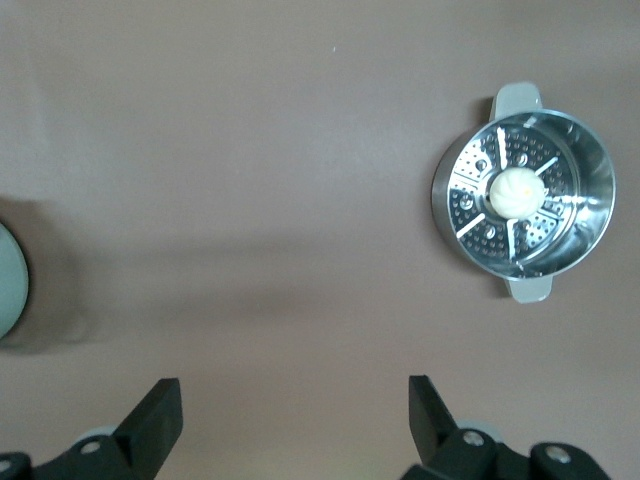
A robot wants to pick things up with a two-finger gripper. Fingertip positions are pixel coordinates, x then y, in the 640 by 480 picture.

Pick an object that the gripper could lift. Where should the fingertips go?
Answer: [[510, 222], [514, 164]]

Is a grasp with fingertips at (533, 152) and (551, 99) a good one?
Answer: Yes

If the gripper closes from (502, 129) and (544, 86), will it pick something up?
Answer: No

